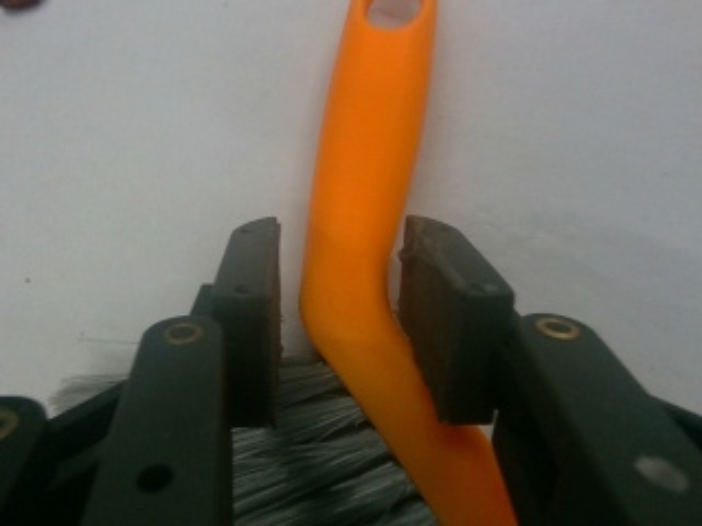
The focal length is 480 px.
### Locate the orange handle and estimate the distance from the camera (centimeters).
(365, 165), 9.9 cm

